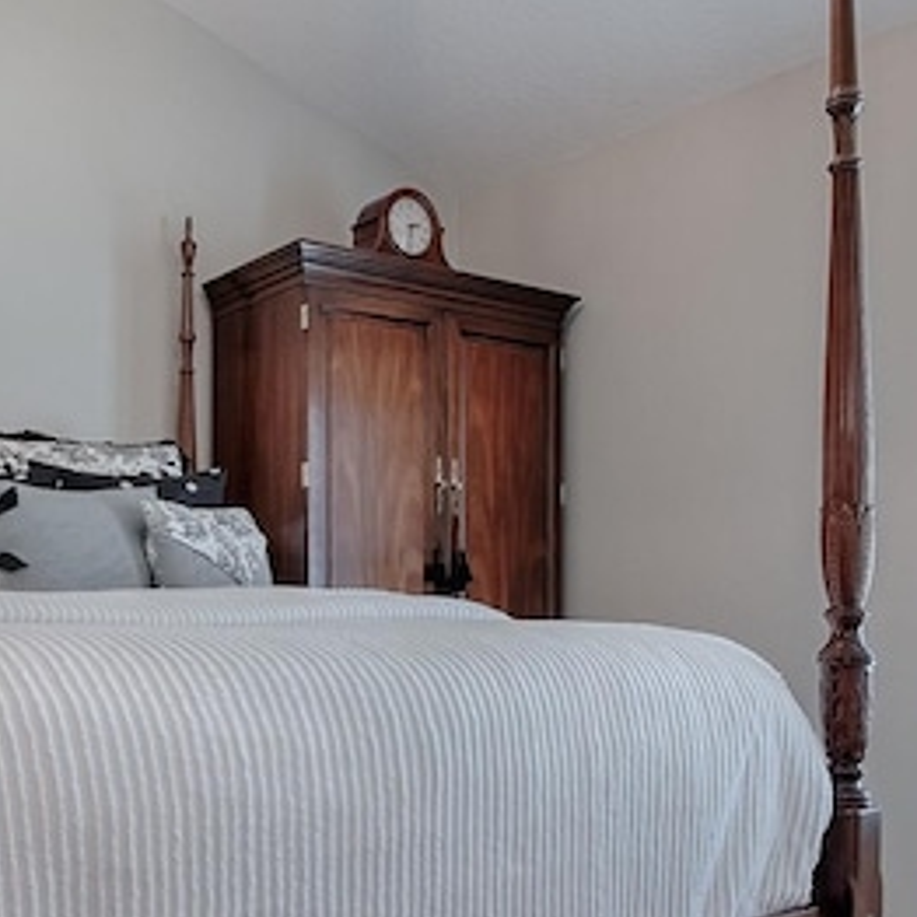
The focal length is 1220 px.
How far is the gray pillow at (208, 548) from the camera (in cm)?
276.8
